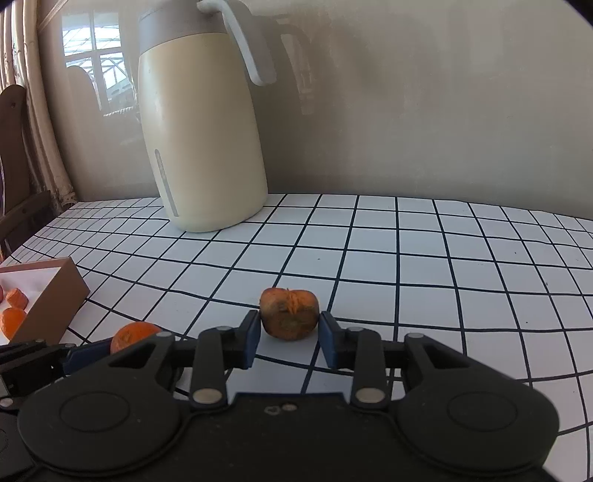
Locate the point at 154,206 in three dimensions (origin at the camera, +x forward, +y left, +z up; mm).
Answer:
(402, 218, 74)

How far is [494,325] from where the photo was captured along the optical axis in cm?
14.8

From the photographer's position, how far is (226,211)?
0.958 feet

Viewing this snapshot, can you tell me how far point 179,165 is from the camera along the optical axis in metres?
0.255

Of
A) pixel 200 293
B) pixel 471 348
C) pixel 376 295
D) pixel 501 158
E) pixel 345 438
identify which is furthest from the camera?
pixel 501 158

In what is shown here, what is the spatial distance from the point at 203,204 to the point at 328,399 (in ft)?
0.849

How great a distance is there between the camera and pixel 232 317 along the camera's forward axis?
194mm

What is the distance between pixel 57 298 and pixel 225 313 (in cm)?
16.8

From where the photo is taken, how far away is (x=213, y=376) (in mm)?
65

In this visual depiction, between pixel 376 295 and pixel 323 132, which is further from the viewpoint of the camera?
pixel 323 132

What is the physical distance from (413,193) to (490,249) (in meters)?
0.147

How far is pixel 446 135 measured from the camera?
278mm

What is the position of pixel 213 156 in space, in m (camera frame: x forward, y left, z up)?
(0.258, 0.077, 0.096)

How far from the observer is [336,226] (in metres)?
0.278

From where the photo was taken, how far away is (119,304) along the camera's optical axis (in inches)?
8.60

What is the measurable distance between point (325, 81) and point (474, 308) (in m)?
0.294

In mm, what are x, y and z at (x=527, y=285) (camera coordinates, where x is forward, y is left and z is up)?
(167, -197, -27)

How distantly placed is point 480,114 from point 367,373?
33.8 cm

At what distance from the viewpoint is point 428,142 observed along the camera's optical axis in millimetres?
291

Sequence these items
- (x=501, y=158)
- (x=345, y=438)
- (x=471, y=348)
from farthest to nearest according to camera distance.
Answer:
(x=501, y=158), (x=471, y=348), (x=345, y=438)

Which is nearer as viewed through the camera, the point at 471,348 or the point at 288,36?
the point at 471,348

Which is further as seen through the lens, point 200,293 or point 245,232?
point 245,232

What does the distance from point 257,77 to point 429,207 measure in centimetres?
22.9
